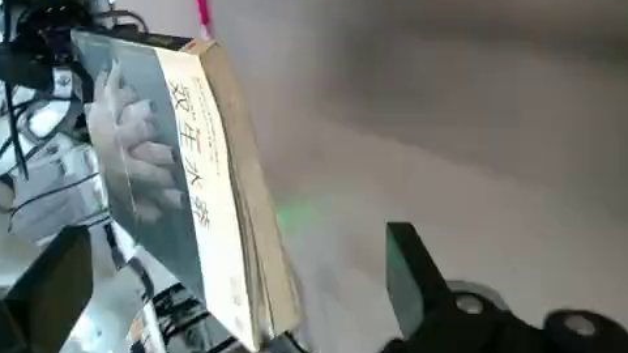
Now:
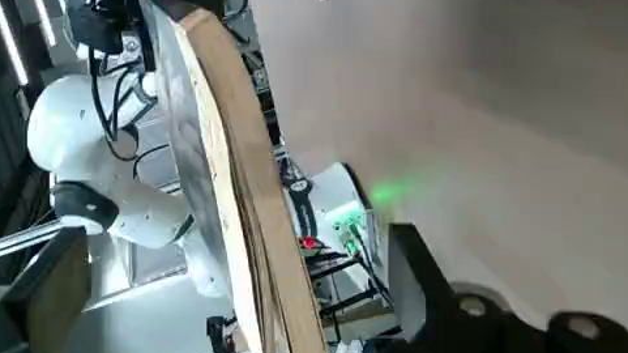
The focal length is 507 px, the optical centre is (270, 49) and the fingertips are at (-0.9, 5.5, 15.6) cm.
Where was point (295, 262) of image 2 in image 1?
[277, 252]
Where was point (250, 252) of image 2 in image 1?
[244, 245]
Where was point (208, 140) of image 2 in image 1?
[191, 149]
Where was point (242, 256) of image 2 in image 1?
[229, 251]
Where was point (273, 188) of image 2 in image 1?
[258, 185]
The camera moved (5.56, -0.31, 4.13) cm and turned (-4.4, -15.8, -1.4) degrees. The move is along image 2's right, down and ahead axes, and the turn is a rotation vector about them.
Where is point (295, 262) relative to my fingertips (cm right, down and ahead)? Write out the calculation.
Match in image 1: (277, 252)
Lens distortion: small
Corrected for the turn = (277, 252) rotated by (4.4, 15.8, 1.4) degrees = (414, 217)
Parallax in x = 414 − 295 = 119 px
Pixels from centre = 414 − 270 = 144 px
Depth = (focal length × move right − pixels from centre × move ahead) / parallax = (507 × 5.56 − 144 × 4.13) / 119 = (2818.92 − 594.72) / 119 = 2224.2 / 119 = 18.7 cm
Right of the camera = (x − centre x) × depth / focal length = (295 − 270) × 18.7 / 507 = 0.9 cm
Down from the camera = (y − centre y) × depth / focal length = (262 − 49) × 18.7 / 507 = 7.9 cm
From the fingertips = (right, down, depth) − fingertips = (0.9, 7.9, 18.7) − (-0.9, 5.5, 15.6) = (1.8, 2.4, 3.1) cm
Would the fingertips close on that exact spot? no
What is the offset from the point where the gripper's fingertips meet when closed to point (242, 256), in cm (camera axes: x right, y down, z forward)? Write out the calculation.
Match in image 1: (229, 251)
Lens distortion: small
Corrected for the turn = (229, 251) rotated by (4.4, 15.8, 1.4) degrees = (365, 210)
Parallax in x = 365 − 242 = 123 px
Pixels from centre = 365 − 270 = 95 px
Depth = (focal length × move right − pixels from centre × move ahead) / parallax = (507 × 5.56 − 95 × 4.13) / 123 = (2818.92 − 392.35) / 123 = 2426.57 / 123 = 19.7 cm
Right of the camera = (x − centre x) × depth / focal length = (242 − 270) × 19.7 / 507 = -1.1 cm
Down from the camera = (y − centre y) × depth / focal length = (256 − 49) × 19.7 / 507 = 8.0 cm
From the fingertips = (right, down, depth) − fingertips = (-1.1, 8.0, 19.7) − (-0.9, 5.5, 15.6) = (-0.2, 2.5, 4.1) cm
Would the fingertips close on that exact spot? no
